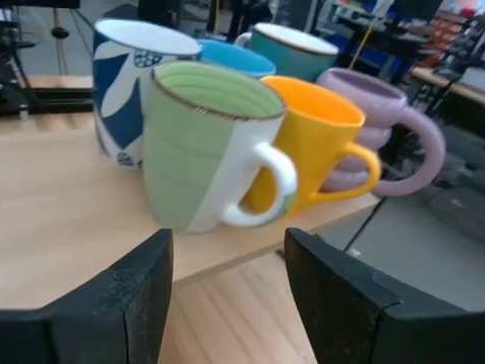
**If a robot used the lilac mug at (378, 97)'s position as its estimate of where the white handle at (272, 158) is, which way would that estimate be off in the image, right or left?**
right

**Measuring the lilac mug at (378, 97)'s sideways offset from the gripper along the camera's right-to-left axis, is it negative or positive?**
negative

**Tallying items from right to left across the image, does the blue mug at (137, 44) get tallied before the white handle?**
no

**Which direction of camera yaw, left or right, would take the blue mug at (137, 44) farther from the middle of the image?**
right

